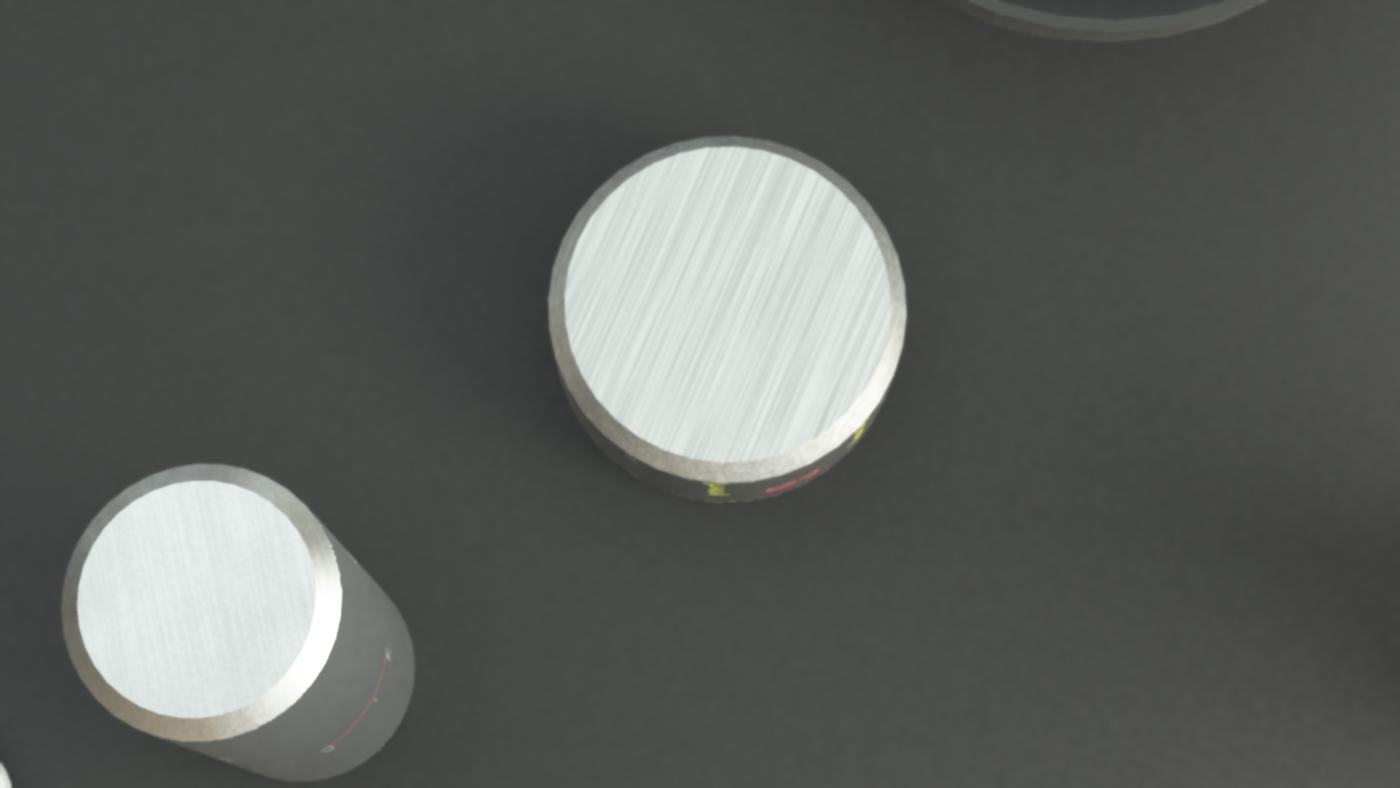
Along the camera's viewing axis, the spot at pixel (x=725, y=302) is 22 inches out.
The vector from the spot at pixel (x=168, y=503) to the spot at pixel (x=725, y=302) has a length of 6 inches.
The difference in camera distance, the spot at pixel (x=744, y=322) minus the spot at pixel (x=168, y=503), is 4 inches.
The distance from the camera to the can at (x=726, y=318) is 22 inches.
The segment joining the spot at pixel (x=790, y=433) and the spot at pixel (x=773, y=333) has a length of 1 inch.
Looking through the camera, the spot at pixel (x=1350, y=350) is about 24 inches away.
The distance separating the spot at pixel (x=650, y=439) and the spot at pixel (x=1350, y=350) is roughly 7 inches.
